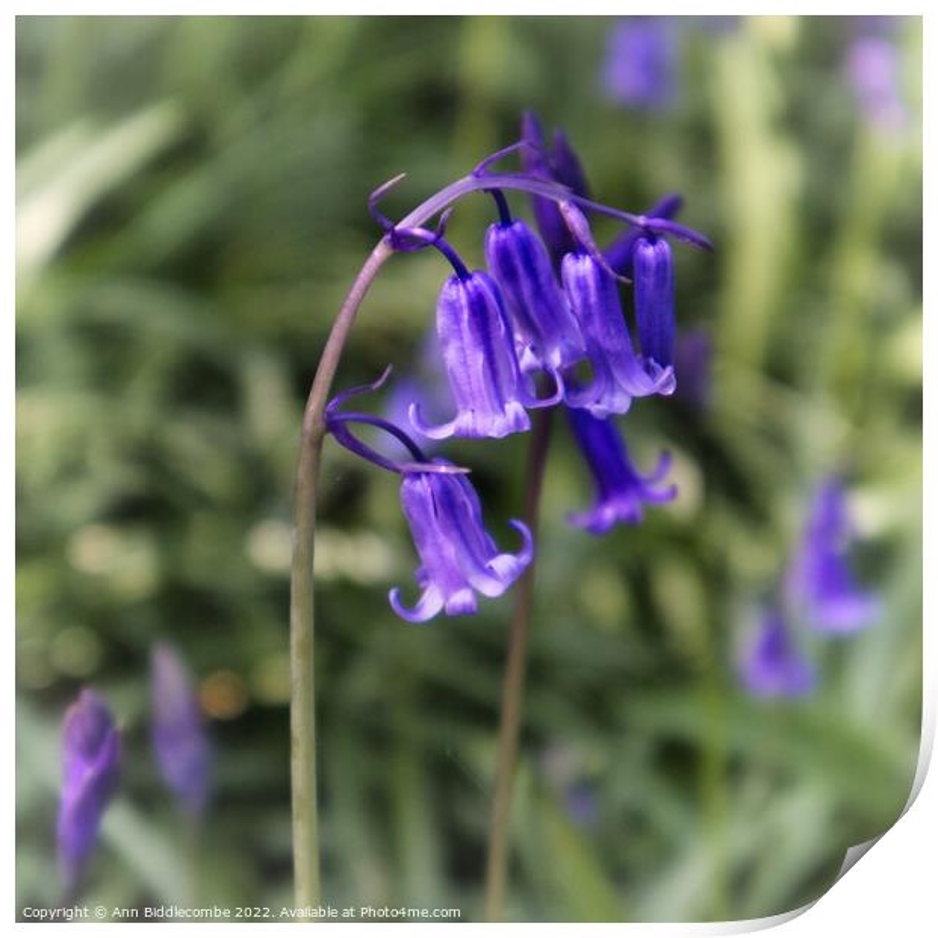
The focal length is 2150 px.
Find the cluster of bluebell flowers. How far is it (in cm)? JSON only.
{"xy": [530, 363], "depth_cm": 23.5}
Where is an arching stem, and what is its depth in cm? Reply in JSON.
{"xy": [309, 525], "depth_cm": 23.1}
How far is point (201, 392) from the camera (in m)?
0.344
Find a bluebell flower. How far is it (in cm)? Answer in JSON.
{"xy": [477, 357], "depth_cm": 22.8}
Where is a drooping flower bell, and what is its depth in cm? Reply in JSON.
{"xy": [437, 524], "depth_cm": 23.3}
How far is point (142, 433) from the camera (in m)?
0.333
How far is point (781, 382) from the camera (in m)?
0.359
